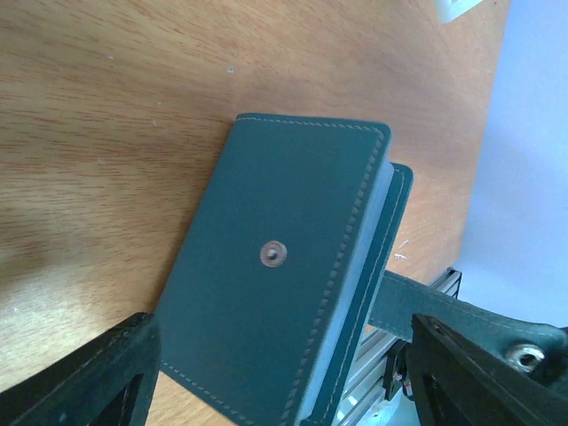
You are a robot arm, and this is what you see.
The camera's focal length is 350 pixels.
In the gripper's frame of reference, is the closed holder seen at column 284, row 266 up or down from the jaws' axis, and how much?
0.6 cm up
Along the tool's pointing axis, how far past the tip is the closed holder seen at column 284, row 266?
2.3 cm
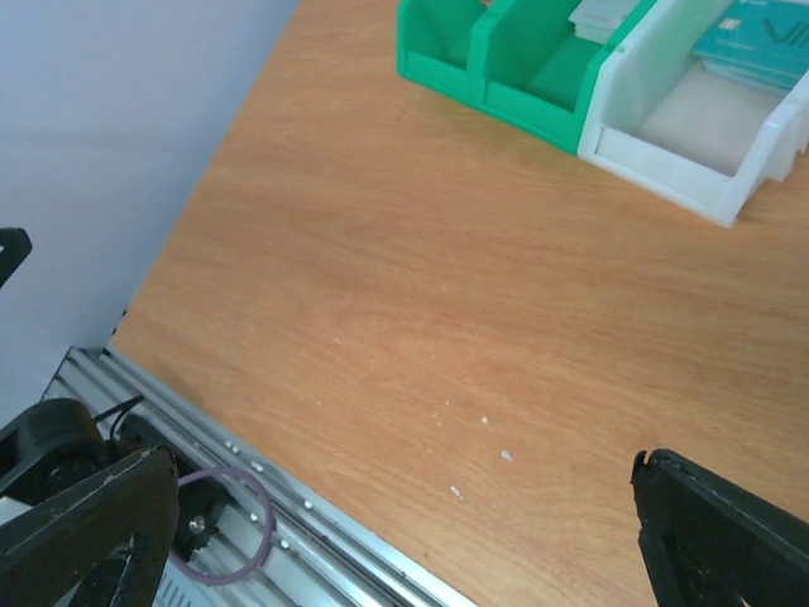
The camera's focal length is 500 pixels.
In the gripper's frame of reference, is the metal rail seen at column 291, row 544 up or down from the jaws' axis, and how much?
28.9 cm down
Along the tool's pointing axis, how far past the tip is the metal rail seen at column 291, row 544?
20.9 cm
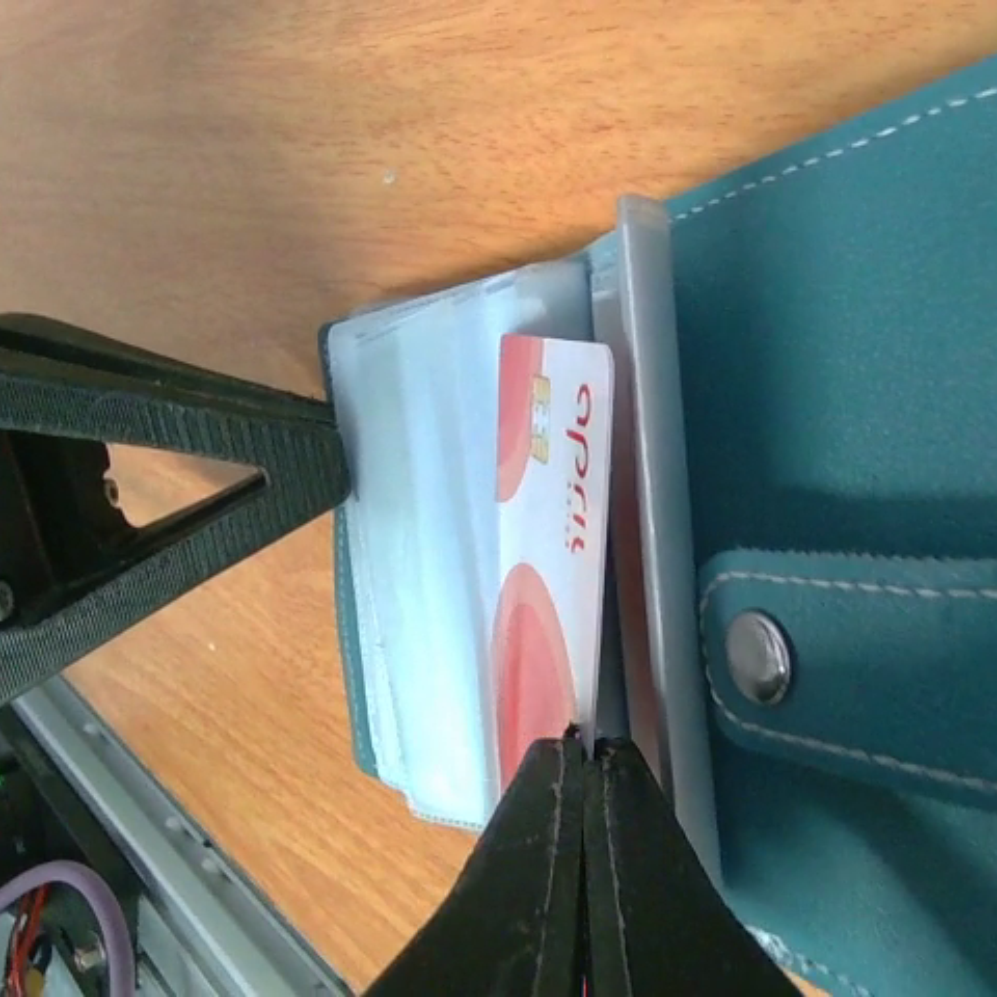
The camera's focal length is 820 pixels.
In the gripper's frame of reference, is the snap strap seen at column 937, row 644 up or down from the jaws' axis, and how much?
2.9 cm up
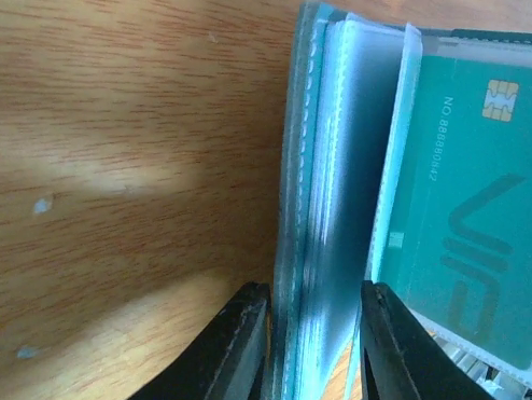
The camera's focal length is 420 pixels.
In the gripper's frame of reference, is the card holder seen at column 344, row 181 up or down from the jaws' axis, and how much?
2.5 cm up
